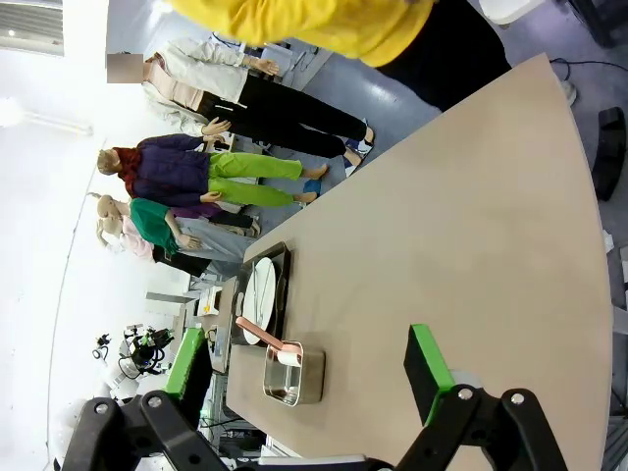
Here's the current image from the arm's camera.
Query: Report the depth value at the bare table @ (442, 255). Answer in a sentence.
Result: Along the camera's viewing axis, the bare table @ (442, 255) is 47 centimeters out.
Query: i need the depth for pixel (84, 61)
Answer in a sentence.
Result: The range from the camera to pixel (84, 61) is 302 centimeters.
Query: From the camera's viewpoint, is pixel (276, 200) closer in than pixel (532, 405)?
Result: nope
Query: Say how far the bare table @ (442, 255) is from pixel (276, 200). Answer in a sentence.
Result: The distance of the bare table @ (442, 255) from pixel (276, 200) is about 256 centimeters.
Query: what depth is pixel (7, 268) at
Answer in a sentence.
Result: The depth of pixel (7, 268) is 312 centimeters.
